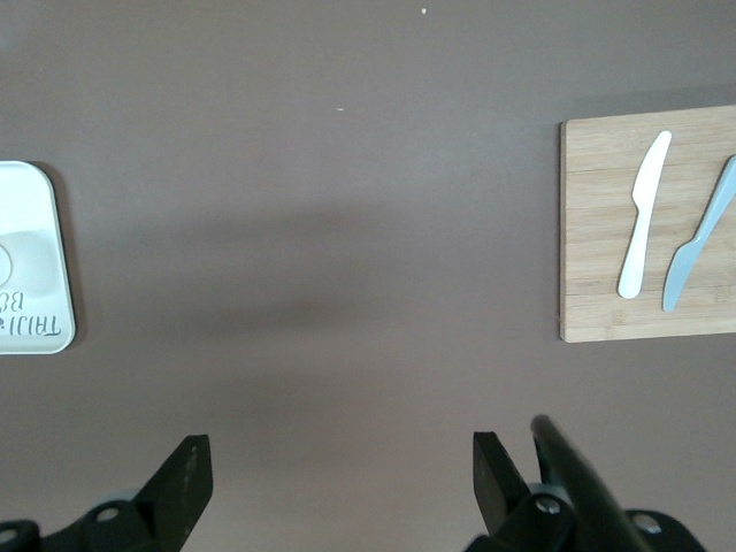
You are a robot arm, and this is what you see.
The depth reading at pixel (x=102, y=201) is 19.4 inches.
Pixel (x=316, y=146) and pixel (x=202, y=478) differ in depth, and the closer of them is pixel (x=202, y=478).
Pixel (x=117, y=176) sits 19.1 inches from the camera.
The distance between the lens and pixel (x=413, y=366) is 20.4 inches.
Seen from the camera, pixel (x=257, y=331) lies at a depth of 20.3 inches.
